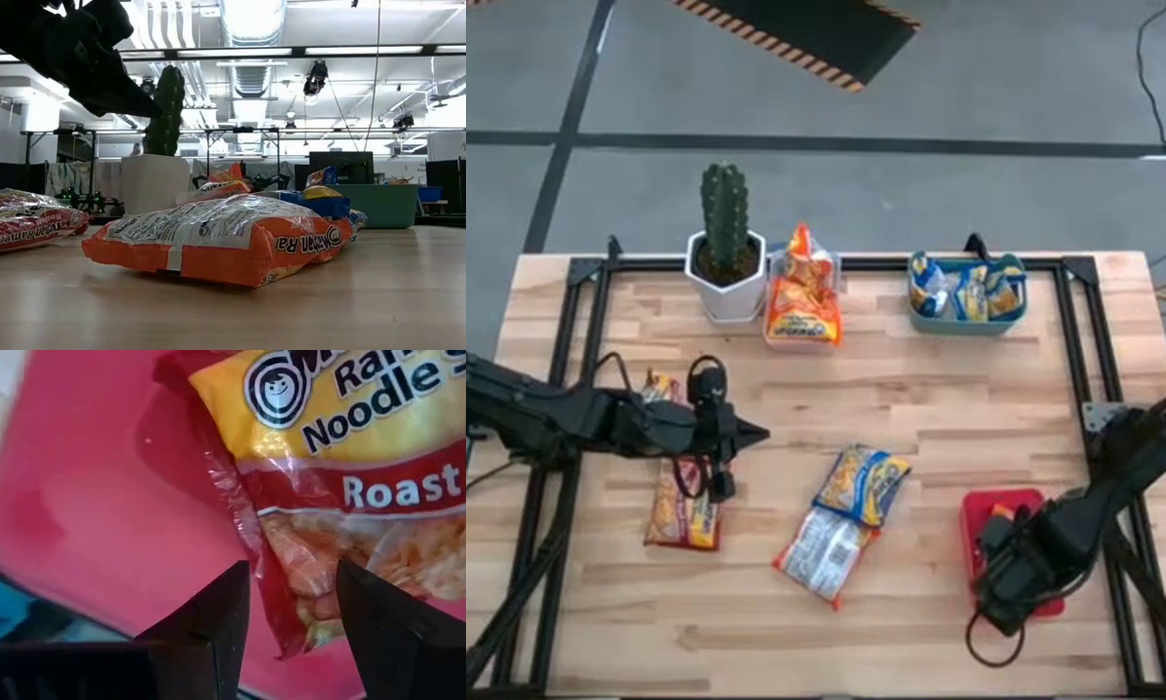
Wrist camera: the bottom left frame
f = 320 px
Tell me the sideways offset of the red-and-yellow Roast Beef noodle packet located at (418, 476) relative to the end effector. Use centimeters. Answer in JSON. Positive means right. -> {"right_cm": 3}
